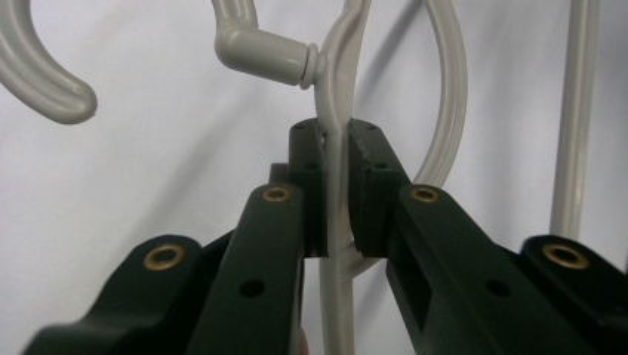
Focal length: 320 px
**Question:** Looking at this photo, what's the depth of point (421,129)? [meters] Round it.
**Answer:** 0.19

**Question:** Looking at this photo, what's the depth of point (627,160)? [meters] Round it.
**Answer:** 0.20

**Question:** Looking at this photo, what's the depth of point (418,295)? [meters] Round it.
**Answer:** 0.07

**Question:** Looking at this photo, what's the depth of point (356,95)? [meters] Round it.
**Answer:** 0.19

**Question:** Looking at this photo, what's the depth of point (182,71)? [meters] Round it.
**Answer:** 0.18

